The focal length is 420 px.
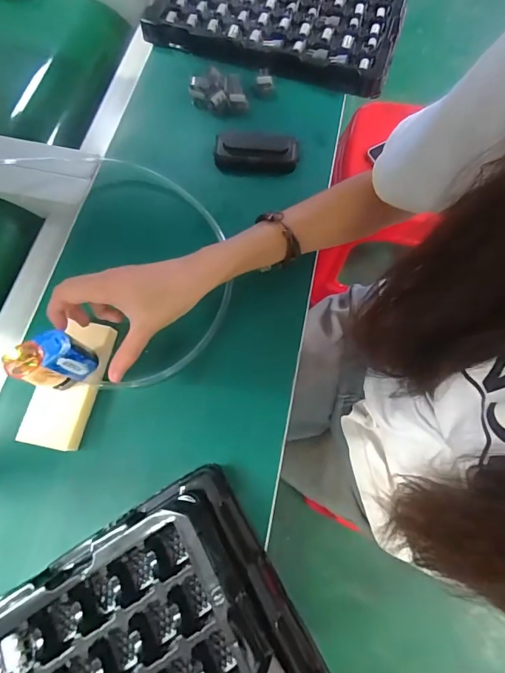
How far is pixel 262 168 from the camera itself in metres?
0.51

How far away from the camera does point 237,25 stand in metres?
0.54

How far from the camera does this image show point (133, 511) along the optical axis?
1.388 ft

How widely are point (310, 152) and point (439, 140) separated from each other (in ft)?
0.91

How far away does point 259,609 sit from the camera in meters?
0.37

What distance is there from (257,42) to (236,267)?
1.255 ft

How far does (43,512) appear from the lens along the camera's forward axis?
0.43m

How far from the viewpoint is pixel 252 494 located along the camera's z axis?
42.6 cm

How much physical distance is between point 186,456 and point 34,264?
0.31 meters

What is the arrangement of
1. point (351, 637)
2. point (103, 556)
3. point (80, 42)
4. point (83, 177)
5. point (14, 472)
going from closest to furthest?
1. point (103, 556)
2. point (14, 472)
3. point (83, 177)
4. point (80, 42)
5. point (351, 637)

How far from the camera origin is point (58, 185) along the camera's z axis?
52.1 centimetres

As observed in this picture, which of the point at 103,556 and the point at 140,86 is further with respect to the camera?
the point at 140,86

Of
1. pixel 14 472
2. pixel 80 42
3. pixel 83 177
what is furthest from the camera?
pixel 80 42

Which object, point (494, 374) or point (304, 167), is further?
point (304, 167)

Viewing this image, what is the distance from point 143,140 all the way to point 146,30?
0.660 ft

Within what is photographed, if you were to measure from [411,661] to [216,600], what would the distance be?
0.88 meters

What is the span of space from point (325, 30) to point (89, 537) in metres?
0.69

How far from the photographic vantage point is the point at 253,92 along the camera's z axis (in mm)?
531

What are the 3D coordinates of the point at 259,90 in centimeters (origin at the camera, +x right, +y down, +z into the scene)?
(1.0, -34.5, 53.2)

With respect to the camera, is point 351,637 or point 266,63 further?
point 351,637

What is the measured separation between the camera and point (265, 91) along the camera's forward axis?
53.5 centimetres

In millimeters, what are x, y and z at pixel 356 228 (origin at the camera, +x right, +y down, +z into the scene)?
(113, -119, 430)

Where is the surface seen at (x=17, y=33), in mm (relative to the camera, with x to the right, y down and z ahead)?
(-397, -512, 645)
